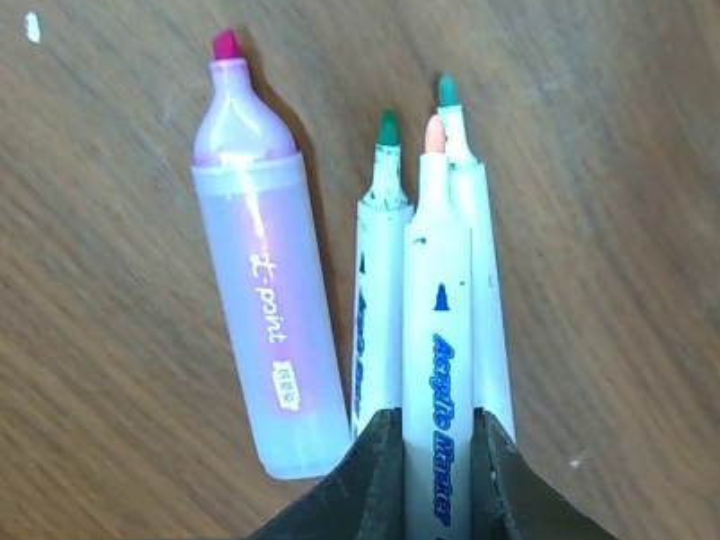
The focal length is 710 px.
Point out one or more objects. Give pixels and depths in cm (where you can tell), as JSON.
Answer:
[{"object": "white acrylic marker", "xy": [440, 438]}, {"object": "uncapped pink highlighter", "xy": [266, 302], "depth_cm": 16.1}]

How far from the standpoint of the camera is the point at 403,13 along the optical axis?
0.506ft

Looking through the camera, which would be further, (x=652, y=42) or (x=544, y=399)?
(x=544, y=399)

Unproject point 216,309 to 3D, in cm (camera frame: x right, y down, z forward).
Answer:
(-3.4, 1.0, 17.7)

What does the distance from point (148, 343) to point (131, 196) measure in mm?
36

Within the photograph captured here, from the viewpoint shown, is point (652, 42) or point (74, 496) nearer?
point (652, 42)

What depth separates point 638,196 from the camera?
0.534 ft

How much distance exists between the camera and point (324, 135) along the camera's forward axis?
0.163 m

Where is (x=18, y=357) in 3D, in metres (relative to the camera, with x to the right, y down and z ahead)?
(-0.084, 0.022, 0.183)

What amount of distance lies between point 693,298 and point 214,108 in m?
0.121

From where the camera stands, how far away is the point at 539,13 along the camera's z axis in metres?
0.153

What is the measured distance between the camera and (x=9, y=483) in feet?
0.639

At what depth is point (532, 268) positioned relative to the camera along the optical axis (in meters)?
0.169

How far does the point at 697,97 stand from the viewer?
0.510ft

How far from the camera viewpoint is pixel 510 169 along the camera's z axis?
16.3 centimetres

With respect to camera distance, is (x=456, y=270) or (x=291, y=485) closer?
(x=456, y=270)

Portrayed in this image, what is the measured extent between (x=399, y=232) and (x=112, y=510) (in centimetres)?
11.2
